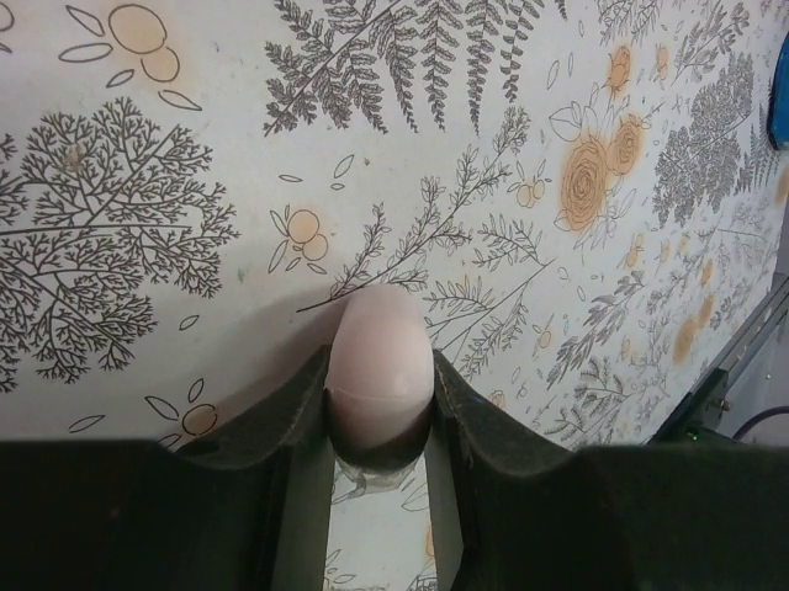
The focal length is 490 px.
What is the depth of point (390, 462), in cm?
10.4
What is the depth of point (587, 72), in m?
0.211
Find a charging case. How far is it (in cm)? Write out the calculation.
Location: (382, 352)
Opposite edges: (327, 375), (433, 381)
Apparent span = sqrt((433 - 327)^2 + (381 - 375)^2) = 106 px
Real span: about 2.3 cm
Depth = focal length * real span / apparent span = 490 * 2.3 / 106 = 10.6 cm
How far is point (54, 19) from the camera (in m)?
0.094
